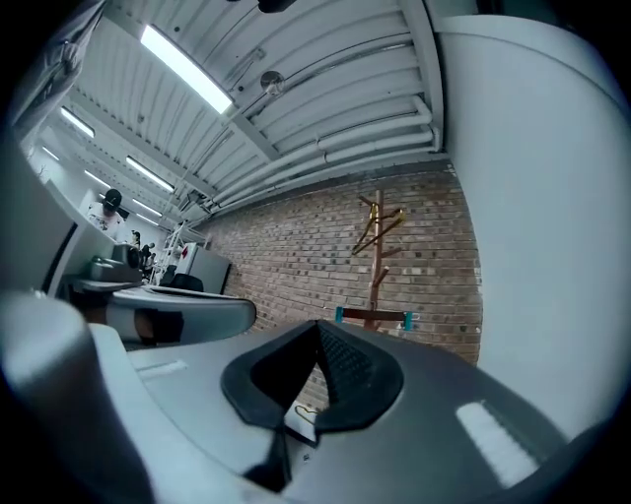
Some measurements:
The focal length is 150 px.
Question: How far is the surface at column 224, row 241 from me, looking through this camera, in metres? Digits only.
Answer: 2.29

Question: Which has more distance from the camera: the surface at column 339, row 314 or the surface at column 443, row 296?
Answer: surface at column 443, row 296

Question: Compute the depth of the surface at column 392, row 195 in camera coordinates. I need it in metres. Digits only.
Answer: 1.12

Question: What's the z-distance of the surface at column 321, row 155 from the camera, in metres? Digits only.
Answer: 1.32

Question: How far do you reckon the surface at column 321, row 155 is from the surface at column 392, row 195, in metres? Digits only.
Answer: 0.79

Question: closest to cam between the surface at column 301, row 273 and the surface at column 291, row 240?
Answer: surface at column 301, row 273

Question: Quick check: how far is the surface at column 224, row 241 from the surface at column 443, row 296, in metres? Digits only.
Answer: 2.87

